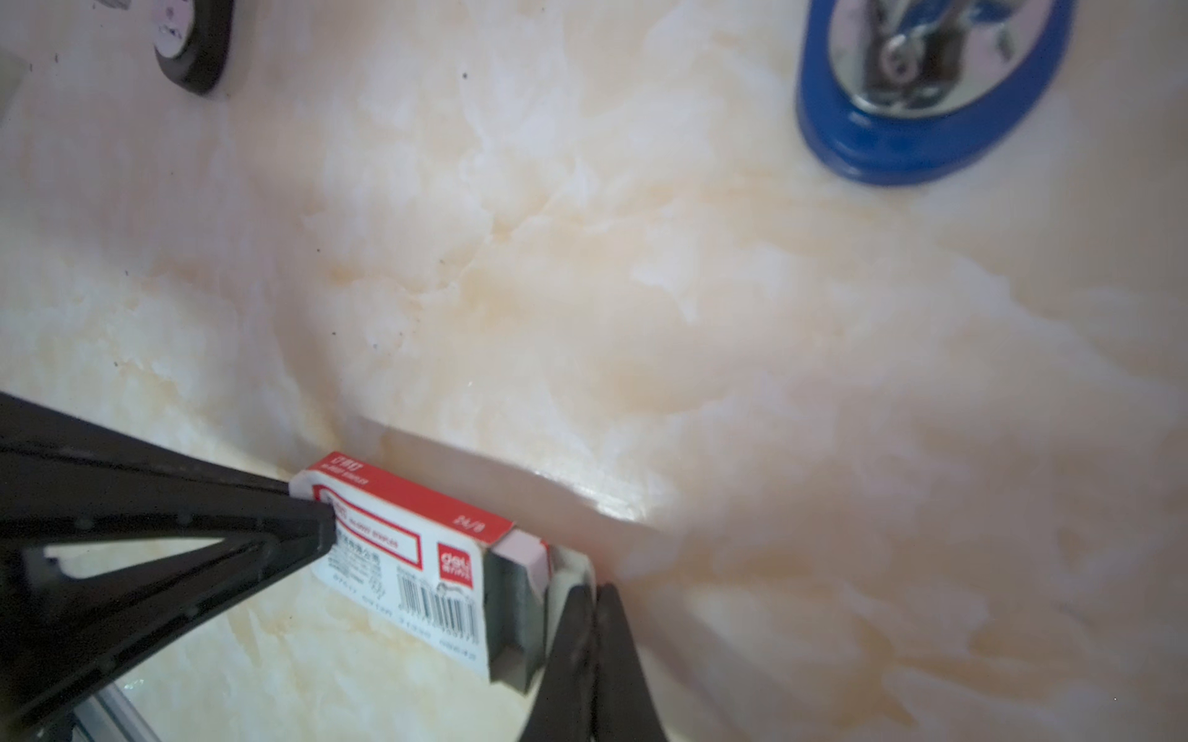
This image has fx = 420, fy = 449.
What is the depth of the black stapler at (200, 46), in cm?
15.7
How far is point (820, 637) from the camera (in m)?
0.084
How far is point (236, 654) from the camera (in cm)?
17.0
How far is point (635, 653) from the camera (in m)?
0.073
